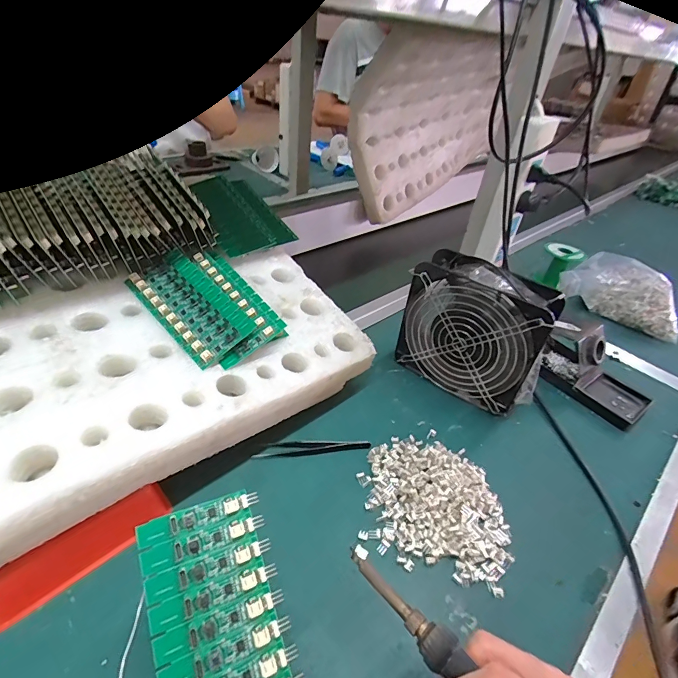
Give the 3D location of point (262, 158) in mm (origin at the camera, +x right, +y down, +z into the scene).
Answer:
(-206, -483, 1050)

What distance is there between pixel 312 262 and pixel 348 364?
0.441 meters

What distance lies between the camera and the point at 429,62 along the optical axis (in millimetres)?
581

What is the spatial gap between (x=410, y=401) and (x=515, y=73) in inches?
17.78

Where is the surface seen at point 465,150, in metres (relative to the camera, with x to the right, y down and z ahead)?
(0.292, -0.435, 0.904)

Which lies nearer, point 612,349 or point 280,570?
point 280,570

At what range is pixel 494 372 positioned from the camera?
1.402ft

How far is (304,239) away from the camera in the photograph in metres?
0.730

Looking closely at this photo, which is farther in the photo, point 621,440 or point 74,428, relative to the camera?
point 621,440

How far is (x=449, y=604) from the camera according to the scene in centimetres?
30.4

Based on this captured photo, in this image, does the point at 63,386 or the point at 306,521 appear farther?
the point at 306,521

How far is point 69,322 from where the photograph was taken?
344mm

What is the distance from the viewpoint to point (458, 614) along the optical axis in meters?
0.299

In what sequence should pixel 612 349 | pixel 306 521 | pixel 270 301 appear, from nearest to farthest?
pixel 306 521 → pixel 270 301 → pixel 612 349

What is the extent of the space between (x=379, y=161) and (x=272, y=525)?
2.057 ft

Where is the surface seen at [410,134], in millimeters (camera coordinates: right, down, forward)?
(137, -392, 752)

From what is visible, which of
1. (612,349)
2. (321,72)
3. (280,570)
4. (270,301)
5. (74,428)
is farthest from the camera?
(321,72)

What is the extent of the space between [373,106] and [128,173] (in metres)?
0.406

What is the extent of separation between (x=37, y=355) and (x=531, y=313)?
0.430m

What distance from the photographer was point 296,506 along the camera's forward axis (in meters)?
0.355

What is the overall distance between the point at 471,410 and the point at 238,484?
0.275 m

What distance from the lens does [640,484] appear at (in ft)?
1.328

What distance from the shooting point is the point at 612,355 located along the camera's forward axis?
0.569m
